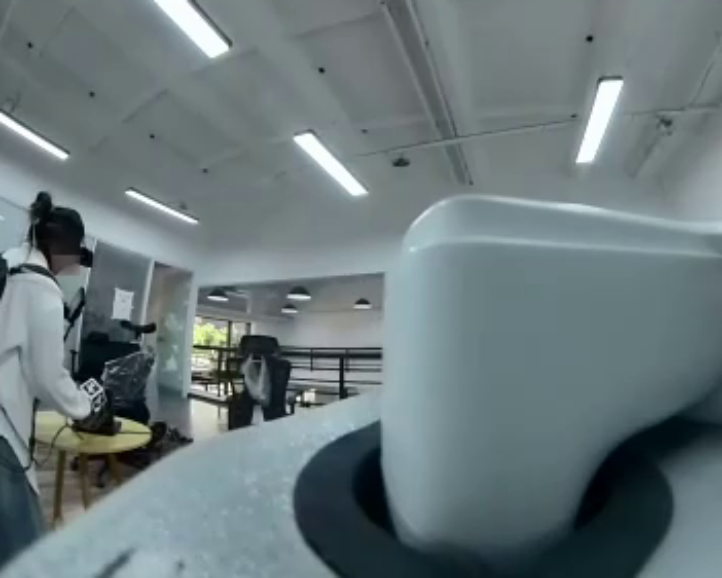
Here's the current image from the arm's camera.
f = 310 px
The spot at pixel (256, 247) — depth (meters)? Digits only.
5.485
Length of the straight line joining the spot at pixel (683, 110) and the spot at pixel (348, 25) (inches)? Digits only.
121.8
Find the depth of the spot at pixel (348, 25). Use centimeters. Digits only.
201.8
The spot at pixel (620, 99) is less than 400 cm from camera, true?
yes
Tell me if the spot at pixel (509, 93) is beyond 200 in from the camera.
no
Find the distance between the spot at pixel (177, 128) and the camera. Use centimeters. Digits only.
367.8
